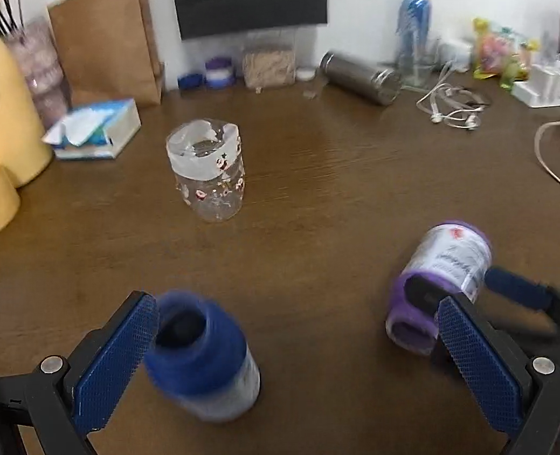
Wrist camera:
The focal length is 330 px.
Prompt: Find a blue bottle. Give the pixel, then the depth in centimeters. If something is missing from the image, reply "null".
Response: (x=202, y=362), 15.3 cm

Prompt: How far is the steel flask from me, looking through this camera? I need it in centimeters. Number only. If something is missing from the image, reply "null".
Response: 49.5

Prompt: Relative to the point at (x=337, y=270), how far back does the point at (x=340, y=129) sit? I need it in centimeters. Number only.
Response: 16.7

